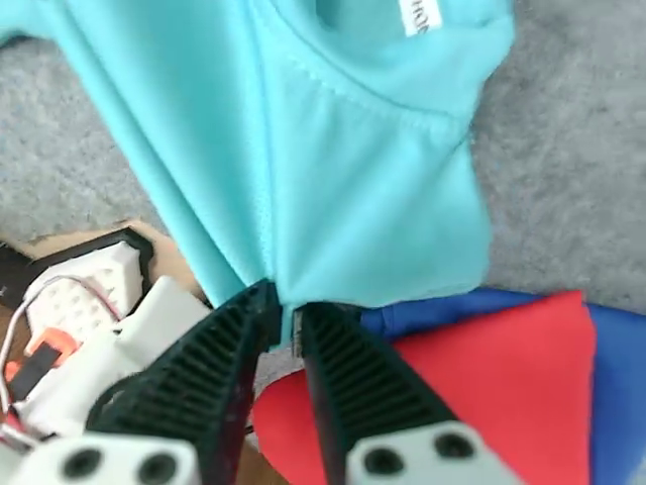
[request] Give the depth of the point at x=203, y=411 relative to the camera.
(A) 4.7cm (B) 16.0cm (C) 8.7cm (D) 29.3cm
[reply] C
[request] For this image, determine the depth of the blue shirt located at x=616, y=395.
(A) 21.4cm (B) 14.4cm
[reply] A
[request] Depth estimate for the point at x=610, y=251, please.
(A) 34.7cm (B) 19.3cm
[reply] B
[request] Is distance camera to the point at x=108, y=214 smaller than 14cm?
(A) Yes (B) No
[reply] B
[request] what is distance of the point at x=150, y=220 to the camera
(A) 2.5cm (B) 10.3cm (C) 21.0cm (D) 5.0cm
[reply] C
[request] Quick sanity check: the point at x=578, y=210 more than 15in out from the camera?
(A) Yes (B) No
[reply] B
